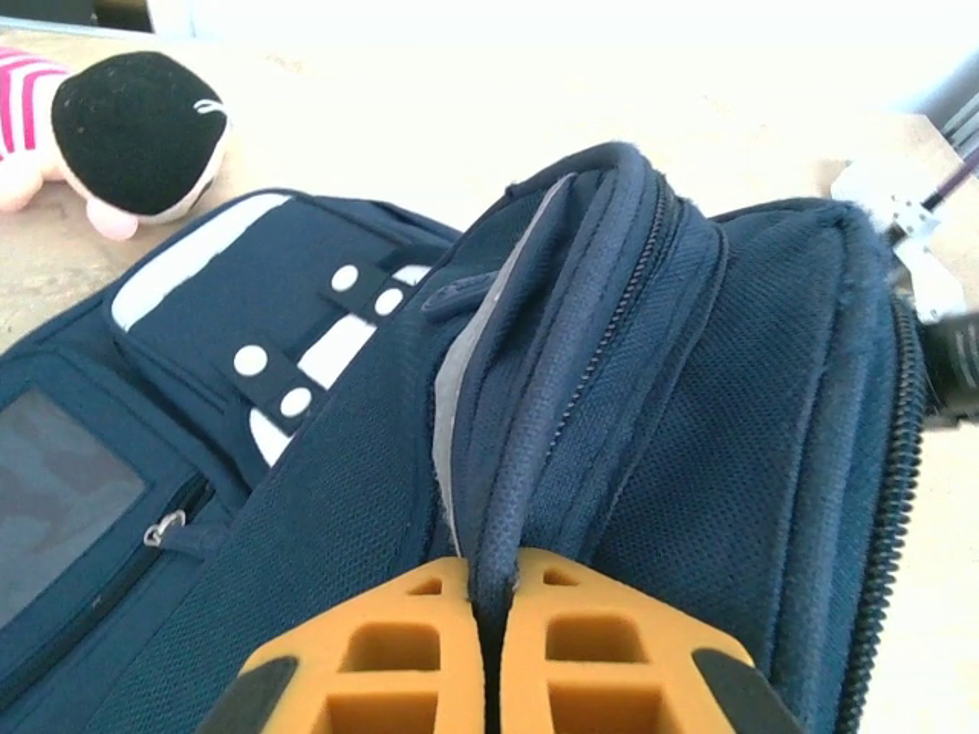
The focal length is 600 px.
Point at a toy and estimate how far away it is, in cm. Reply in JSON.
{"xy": [130, 129], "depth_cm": 34.9}
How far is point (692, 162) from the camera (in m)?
0.593
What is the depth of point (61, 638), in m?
0.266
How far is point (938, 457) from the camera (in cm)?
46.8
